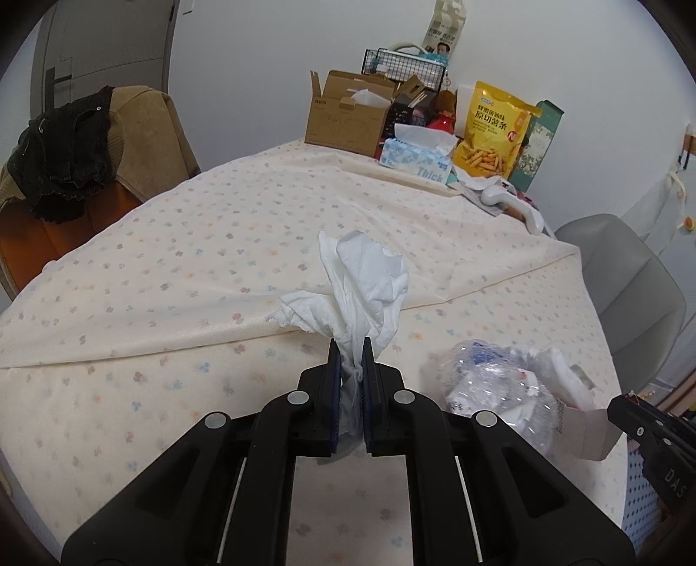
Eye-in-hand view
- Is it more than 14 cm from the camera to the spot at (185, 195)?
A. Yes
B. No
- A. Yes
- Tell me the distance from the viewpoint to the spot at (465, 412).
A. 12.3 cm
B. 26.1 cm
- A. 12.3 cm
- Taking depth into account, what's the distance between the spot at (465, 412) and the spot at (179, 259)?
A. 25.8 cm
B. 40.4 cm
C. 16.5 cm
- A. 25.8 cm
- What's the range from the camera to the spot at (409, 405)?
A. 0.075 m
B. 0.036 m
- A. 0.075 m
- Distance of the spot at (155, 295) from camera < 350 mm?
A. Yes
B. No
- A. Yes
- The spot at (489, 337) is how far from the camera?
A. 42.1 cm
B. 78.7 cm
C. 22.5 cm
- C. 22.5 cm
